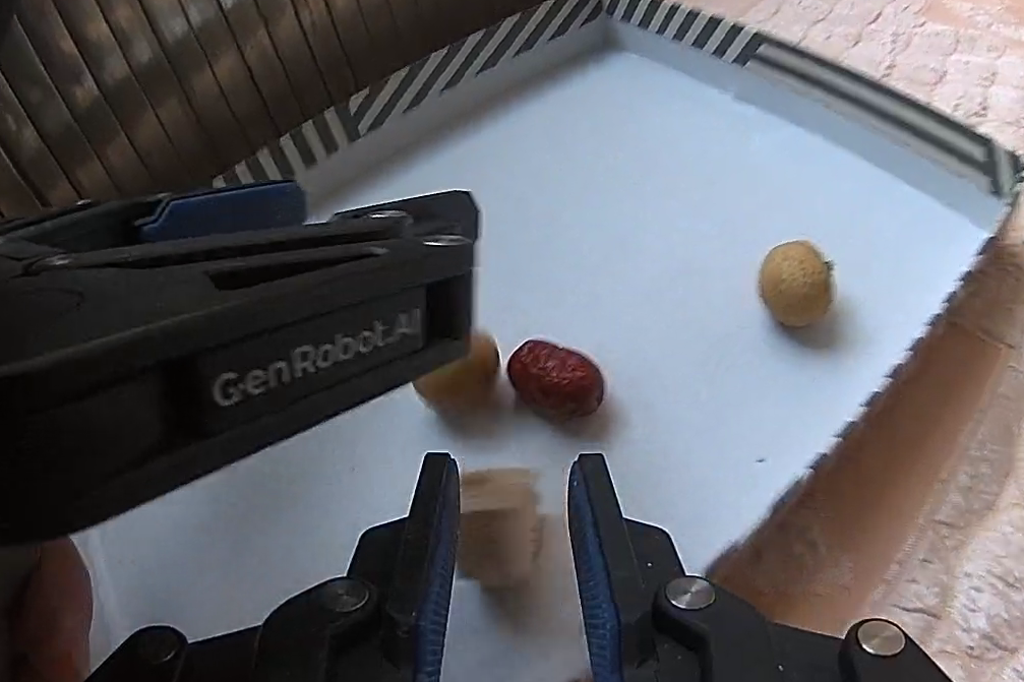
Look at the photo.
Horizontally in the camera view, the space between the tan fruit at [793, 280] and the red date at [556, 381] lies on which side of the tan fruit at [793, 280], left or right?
left
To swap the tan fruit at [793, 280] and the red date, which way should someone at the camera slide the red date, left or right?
right
